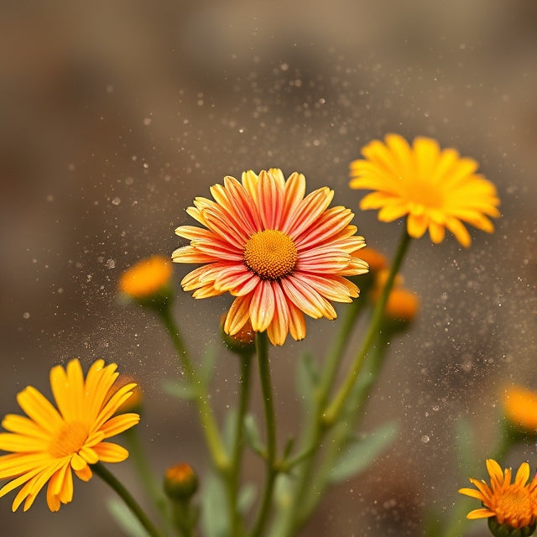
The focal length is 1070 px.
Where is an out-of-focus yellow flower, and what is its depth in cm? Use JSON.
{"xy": [424, 188], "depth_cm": 26.5}
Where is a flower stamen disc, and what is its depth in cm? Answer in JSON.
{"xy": [270, 254], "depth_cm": 24.3}
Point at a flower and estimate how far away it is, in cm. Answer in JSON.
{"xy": [271, 252], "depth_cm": 24.3}
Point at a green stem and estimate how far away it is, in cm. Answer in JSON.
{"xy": [368, 336], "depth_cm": 27.6}
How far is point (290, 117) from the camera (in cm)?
36.5
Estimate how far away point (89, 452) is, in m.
0.237
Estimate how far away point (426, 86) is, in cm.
36.8
